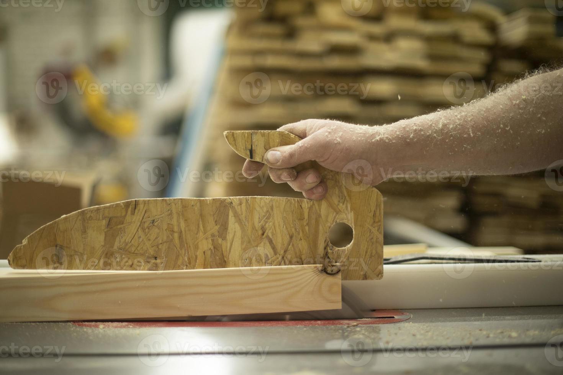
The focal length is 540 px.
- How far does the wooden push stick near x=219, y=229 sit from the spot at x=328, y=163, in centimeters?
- around 12.5 cm
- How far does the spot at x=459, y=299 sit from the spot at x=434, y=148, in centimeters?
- around 16.0 cm
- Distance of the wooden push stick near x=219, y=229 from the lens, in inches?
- around 20.8 in
